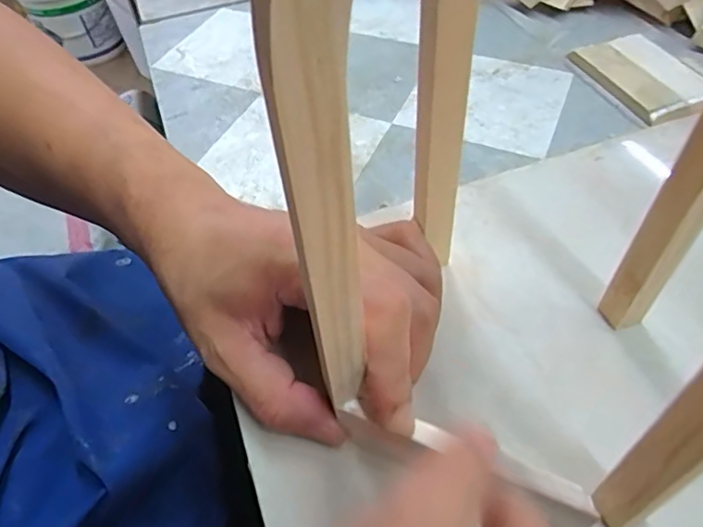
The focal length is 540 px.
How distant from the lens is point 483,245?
11.78 inches

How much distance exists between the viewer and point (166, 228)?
0.794 feet

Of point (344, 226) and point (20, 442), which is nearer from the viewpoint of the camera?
point (344, 226)

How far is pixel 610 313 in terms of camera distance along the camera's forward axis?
0.257 m

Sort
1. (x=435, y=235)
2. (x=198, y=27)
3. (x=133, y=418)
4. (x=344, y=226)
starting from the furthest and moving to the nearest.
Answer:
(x=198, y=27)
(x=133, y=418)
(x=435, y=235)
(x=344, y=226)

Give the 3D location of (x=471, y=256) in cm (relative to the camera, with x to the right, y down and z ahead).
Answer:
(6.6, -0.4, 29.4)

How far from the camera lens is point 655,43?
414 millimetres

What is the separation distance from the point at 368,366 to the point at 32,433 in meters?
0.247

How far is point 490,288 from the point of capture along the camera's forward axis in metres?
0.280

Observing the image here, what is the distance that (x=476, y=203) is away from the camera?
31.9 centimetres

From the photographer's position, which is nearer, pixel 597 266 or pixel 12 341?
pixel 597 266

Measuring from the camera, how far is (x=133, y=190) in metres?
0.247

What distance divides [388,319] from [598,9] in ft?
1.333

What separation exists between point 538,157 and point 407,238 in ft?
0.482

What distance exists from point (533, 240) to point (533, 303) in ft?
0.141

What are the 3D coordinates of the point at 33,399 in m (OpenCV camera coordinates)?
(-0.204, 0.088, 0.345)

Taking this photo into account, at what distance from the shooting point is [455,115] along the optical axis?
0.720ft

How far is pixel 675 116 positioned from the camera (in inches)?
14.16

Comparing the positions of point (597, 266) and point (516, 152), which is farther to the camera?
point (516, 152)

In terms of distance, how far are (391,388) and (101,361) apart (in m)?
0.270

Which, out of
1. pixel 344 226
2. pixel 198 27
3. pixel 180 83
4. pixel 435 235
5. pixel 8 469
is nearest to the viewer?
pixel 344 226

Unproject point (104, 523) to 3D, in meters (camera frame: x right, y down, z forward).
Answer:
(-0.149, 0.156, 0.322)

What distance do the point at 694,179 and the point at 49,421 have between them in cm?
36.5
